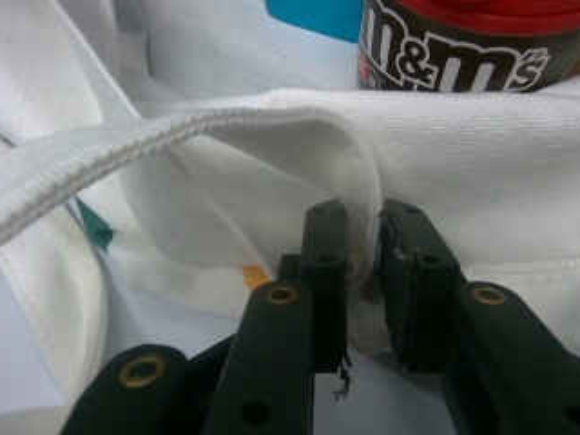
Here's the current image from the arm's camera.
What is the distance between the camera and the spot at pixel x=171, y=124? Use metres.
0.058 metres
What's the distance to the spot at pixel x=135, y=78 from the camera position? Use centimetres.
14.2 centimetres
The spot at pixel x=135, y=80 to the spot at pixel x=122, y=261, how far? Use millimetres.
63 millimetres
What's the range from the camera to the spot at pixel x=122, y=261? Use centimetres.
12.9 centimetres
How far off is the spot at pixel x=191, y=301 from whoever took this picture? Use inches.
4.8 inches
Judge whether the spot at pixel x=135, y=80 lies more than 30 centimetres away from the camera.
no
